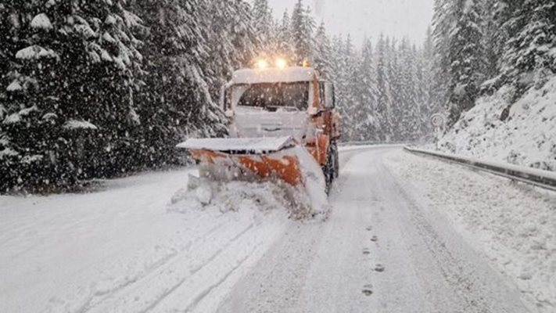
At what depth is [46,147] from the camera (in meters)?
8.97

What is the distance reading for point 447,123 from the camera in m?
29.7

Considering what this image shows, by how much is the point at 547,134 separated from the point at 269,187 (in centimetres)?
962

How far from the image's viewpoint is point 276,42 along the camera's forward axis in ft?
124

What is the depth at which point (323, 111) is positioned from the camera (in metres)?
8.91

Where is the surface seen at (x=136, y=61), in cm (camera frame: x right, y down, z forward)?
(-431, -289, 1242)

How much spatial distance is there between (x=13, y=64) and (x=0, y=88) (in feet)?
1.96

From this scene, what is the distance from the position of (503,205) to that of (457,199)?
107 cm

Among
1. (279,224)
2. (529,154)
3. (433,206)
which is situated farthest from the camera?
(529,154)

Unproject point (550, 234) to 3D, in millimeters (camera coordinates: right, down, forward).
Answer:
(3402, 973, 5102)

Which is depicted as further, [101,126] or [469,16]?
[469,16]

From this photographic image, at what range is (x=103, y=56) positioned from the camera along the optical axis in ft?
31.6

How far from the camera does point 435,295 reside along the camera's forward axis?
12.0 ft

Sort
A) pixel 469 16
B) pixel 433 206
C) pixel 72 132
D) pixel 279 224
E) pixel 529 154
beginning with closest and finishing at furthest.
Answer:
pixel 279 224
pixel 433 206
pixel 72 132
pixel 529 154
pixel 469 16

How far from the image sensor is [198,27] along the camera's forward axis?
16.8m

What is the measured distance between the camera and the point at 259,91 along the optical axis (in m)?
8.86

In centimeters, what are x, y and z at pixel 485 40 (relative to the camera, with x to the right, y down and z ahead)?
(1503, -842, 2961)

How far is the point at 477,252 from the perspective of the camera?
15.7 ft

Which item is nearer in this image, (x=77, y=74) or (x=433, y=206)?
(x=433, y=206)

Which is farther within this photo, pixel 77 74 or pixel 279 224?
pixel 77 74

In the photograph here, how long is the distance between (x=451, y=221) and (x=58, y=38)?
9064 millimetres

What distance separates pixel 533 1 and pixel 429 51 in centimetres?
5827

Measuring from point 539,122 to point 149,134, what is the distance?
1347 centimetres
